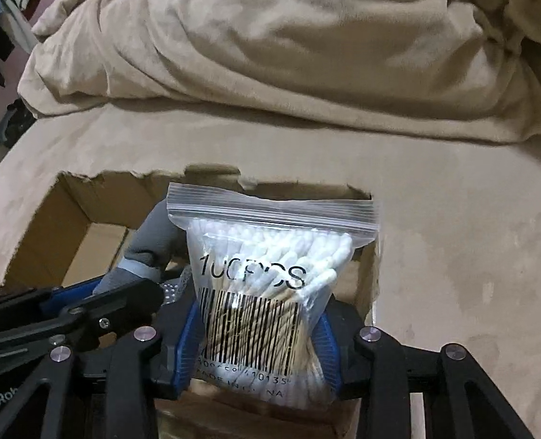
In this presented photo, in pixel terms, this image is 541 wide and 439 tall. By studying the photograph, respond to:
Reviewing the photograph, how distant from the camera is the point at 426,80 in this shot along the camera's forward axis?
0.699 feet

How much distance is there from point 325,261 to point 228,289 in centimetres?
3.5

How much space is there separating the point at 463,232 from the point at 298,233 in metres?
0.164

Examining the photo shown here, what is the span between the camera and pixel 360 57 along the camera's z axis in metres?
0.217

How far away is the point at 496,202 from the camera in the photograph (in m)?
0.198

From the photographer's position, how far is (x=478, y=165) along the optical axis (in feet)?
0.733

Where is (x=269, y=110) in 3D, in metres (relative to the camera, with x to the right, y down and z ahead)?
(0.000, -0.114, 0.293)

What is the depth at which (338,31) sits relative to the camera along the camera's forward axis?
0.202 metres

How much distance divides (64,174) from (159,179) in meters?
0.111

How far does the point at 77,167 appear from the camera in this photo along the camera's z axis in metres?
0.324

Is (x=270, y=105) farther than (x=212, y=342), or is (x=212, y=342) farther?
(x=270, y=105)

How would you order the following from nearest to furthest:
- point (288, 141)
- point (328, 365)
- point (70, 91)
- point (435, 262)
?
point (328, 365)
point (435, 262)
point (288, 141)
point (70, 91)

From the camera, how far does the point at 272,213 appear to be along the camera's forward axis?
109mm

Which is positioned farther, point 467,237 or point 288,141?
point 288,141

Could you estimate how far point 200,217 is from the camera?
0.382 feet

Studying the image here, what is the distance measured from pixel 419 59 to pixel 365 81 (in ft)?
0.181

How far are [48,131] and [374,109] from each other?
0.551 m

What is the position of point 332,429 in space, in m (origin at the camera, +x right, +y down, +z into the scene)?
(0.035, 0.117, 0.130)

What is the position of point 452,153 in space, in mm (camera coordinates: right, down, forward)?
(174, -60, 236)

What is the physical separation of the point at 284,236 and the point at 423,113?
226 millimetres

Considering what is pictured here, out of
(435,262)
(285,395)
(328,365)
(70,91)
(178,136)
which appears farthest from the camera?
(70,91)

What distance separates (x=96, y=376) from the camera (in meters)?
0.062

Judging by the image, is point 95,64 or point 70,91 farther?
point 70,91
